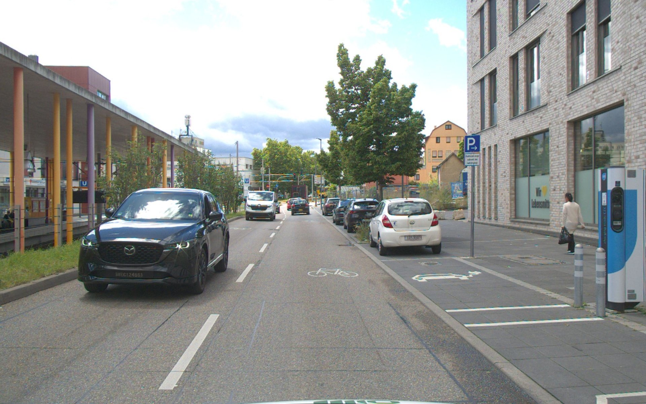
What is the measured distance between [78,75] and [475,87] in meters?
51.1

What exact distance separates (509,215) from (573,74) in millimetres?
7359

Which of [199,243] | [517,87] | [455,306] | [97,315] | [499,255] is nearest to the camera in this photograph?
[97,315]

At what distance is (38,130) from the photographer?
30.3 metres

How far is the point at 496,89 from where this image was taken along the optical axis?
2612cm

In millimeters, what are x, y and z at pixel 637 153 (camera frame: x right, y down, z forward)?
(7570, -1070, 13306)

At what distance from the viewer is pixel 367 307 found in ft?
26.0

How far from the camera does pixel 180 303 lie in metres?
8.10

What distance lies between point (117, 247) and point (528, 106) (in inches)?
700

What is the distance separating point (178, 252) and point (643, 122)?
36.7 ft

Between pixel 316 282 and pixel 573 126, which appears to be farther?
pixel 573 126

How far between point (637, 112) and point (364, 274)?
7.84m

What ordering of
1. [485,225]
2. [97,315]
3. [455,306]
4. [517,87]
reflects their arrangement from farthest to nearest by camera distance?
[485,225] → [517,87] → [455,306] → [97,315]

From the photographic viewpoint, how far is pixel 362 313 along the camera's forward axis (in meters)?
7.56

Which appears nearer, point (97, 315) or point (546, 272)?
point (97, 315)

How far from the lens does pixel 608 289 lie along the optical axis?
7.13 meters

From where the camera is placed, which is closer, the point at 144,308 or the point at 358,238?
the point at 144,308

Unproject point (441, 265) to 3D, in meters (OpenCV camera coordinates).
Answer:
(2.58, 1.44, 12.38)

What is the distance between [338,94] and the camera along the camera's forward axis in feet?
65.2

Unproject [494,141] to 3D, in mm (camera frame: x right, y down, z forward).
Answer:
(7739, -2521, 25248)

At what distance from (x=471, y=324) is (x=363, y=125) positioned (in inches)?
521

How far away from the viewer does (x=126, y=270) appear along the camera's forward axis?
8222 millimetres

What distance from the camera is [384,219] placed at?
1490cm
